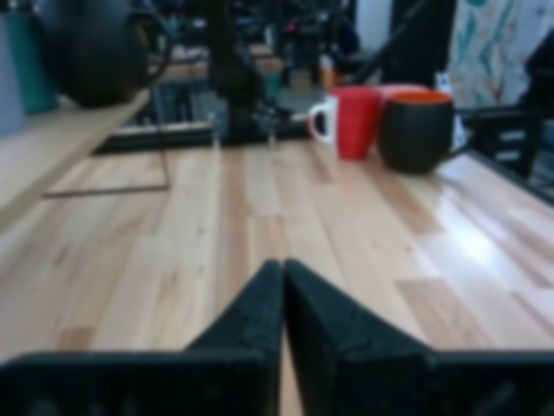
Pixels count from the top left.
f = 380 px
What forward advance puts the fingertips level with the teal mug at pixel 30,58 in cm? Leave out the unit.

30.9

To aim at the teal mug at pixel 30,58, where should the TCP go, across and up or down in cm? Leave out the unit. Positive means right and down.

-23.1, -7.2

